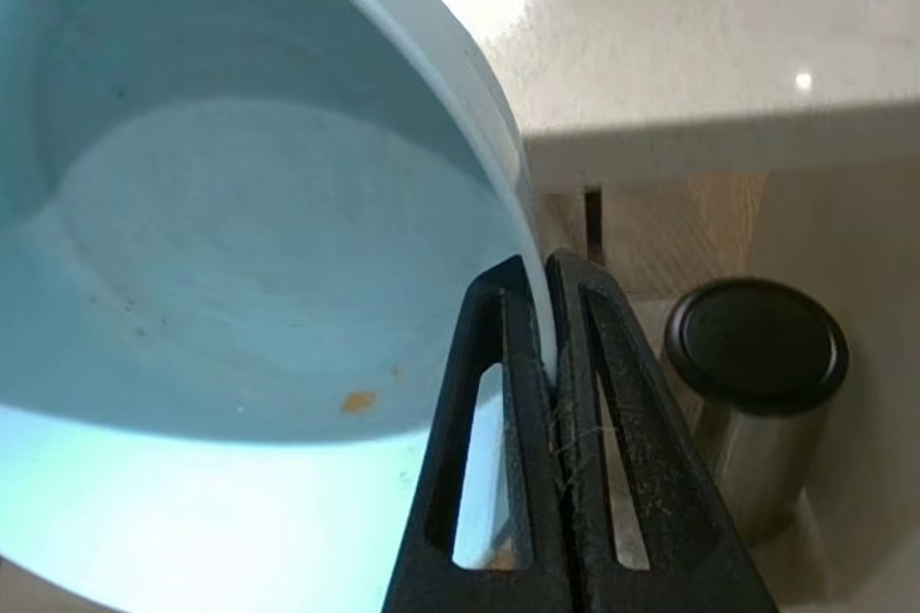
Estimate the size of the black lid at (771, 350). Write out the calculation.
True span ≈ 20.0 cm
Edges: (669, 317), (845, 375)
Span in pixels = sqrt((845 - 669)^2 + (375 - 317)^2) = 185 px
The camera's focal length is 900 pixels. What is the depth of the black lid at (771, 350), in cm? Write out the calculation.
Depth = focal length * true span / span in pixels = 900 * 20.0 / 185 = 97.3 cm
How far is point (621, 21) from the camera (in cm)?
48.9
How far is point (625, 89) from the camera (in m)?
0.45
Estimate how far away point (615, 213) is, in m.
1.63
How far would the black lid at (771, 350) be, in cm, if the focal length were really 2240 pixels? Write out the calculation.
Depth = focal length * true span / span in pixels = 2240 * 20.0 / 185 = 242.2 cm
